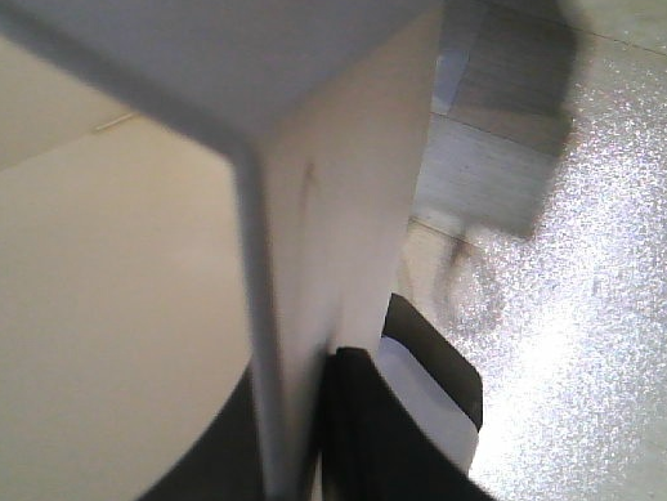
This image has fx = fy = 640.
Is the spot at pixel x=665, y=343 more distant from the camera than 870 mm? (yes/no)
No

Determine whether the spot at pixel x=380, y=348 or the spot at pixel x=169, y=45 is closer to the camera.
The spot at pixel x=169, y=45

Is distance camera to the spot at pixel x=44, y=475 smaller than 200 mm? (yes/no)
No

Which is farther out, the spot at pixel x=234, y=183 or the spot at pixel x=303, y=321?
The spot at pixel x=303, y=321

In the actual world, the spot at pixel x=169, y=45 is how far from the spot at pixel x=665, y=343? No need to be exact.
Approx. 683 mm

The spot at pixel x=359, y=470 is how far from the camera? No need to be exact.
Approx. 77 mm

